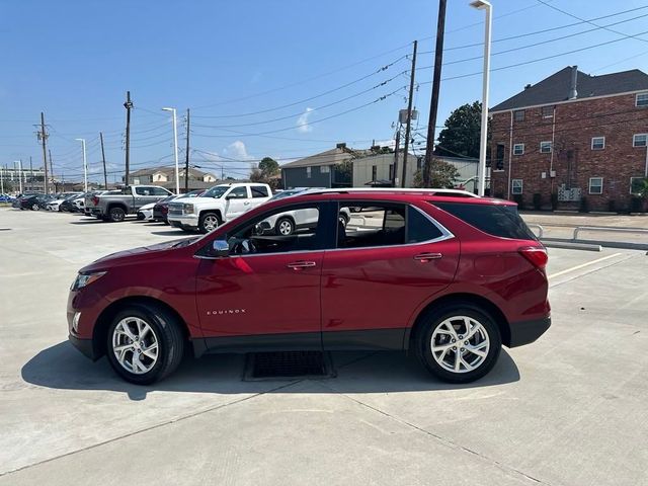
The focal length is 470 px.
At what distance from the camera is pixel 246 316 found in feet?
13.2

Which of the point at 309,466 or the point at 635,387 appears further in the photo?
the point at 635,387

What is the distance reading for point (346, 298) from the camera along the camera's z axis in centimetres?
400

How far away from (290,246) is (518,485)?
2.50m

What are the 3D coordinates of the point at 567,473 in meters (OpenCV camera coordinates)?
(1.46, 1.38, 2.82)

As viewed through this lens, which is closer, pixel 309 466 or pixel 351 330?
pixel 309 466

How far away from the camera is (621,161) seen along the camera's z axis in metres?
34.8

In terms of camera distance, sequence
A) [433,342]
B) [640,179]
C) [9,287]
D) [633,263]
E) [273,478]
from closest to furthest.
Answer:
[273,478]
[433,342]
[9,287]
[633,263]
[640,179]

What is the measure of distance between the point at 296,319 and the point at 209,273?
837 millimetres

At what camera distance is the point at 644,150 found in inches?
1314

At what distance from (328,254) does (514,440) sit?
1.95m

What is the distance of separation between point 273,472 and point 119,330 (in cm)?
205

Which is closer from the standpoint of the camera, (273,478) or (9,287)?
(273,478)

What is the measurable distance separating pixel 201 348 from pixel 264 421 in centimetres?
98

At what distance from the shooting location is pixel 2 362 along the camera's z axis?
4.76 m

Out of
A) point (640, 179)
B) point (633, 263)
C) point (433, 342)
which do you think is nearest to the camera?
point (433, 342)

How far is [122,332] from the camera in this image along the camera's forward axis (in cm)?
414

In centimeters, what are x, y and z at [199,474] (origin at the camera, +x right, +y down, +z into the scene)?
(-75, 140, 285)

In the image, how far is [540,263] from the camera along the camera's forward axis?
162 inches

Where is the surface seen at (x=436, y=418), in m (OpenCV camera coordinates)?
(0.84, 1.31, 3.52)

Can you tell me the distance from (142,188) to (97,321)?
2234 cm

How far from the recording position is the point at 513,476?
2.80m

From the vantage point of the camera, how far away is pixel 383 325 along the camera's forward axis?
4.05 m
